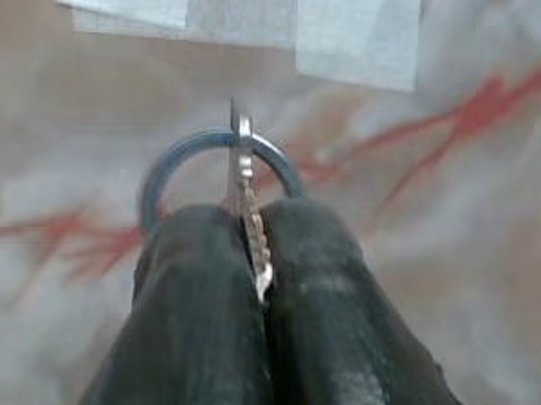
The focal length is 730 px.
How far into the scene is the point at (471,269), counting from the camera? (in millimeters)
The point at (471,269) sits about 236 mm away.
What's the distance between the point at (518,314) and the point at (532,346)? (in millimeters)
Around 14 mm, point to point.
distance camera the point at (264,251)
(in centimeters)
I'd say 8.5 cm.
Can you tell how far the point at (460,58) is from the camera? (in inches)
8.2 in, roughly.
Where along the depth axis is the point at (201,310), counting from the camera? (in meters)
It's about 0.067 m away.
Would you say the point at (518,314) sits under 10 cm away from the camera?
no
